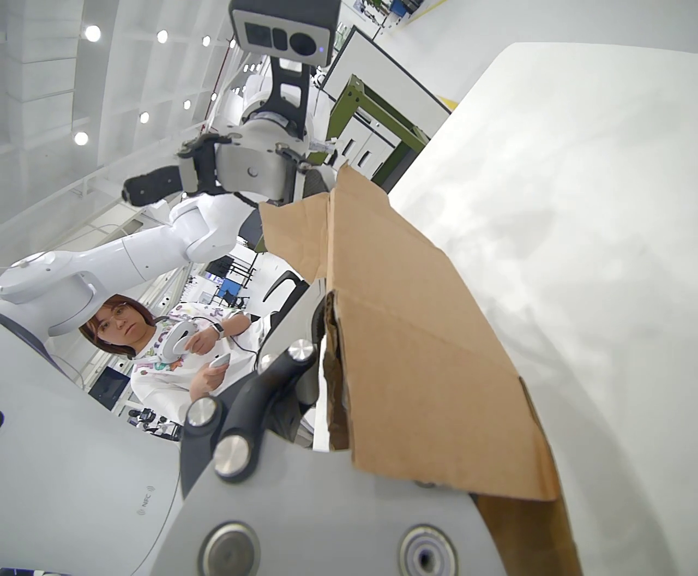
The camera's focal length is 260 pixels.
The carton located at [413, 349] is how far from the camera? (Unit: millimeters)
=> Somewhere near 71 mm.
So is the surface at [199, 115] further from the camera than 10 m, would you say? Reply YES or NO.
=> NO.
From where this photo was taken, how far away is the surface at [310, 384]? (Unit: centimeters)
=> It's roughly 7.8 cm from the lens.
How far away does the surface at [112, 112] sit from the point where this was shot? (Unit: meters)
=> The depth is 3.851 m.
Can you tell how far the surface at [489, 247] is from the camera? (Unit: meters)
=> It's roughly 0.267 m from the lens.
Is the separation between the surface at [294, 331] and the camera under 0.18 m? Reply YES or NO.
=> YES.
